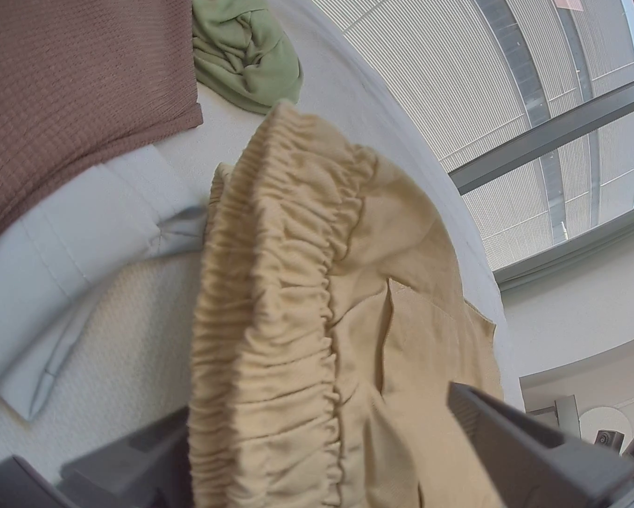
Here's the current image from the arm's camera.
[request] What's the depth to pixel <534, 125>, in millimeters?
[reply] 947 millimeters
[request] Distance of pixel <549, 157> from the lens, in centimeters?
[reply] 96.8 centimeters
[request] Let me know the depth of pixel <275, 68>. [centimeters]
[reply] 13.2 centimeters
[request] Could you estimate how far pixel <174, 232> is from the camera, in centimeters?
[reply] 7.8 centimeters
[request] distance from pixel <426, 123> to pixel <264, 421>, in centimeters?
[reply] 141.3 centimeters
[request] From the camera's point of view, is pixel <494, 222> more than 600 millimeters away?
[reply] yep
